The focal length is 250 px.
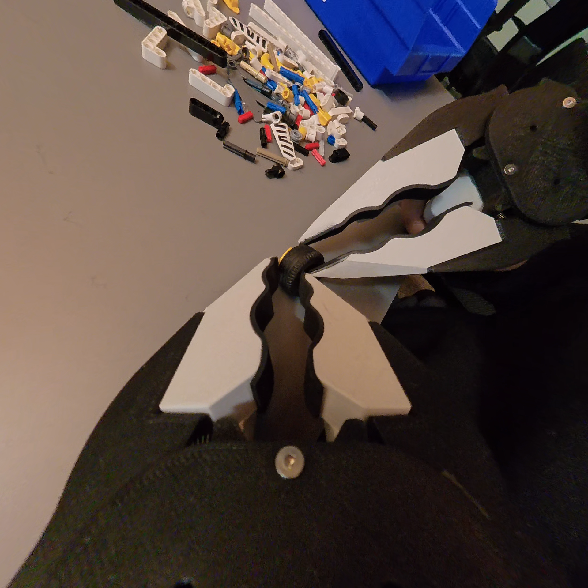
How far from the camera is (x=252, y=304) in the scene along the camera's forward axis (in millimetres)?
101

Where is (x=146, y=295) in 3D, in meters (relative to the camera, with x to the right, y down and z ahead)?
(-0.075, 0.001, 0.124)

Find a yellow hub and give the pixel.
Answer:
(285, 253)

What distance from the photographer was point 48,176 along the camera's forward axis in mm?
123

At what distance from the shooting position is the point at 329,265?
0.14 metres

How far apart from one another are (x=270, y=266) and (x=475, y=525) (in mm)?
107

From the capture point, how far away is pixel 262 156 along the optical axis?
0.19m

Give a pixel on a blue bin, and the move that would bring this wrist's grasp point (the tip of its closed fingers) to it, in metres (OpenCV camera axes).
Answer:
(413,35), offset (0.126, -0.258, 0.107)

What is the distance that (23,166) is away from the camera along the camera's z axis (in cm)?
12.0

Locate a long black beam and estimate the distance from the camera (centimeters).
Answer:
(171, 32), 18.1 centimeters

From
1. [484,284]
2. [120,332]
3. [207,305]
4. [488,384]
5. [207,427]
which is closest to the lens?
[207,427]

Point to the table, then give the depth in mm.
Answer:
(79, 222), 122 mm

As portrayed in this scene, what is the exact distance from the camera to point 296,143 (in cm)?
21.3

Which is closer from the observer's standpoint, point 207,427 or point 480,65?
point 207,427

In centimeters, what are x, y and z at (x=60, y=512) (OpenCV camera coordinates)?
(-4.3, 4.1, 4.6)

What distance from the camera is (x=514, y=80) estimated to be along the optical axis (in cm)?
141.5

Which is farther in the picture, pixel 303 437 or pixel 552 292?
pixel 552 292

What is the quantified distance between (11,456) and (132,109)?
0.19 m

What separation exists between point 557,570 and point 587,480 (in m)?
0.04

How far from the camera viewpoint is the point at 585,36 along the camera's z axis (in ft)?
7.14

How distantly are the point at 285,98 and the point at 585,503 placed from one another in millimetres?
309
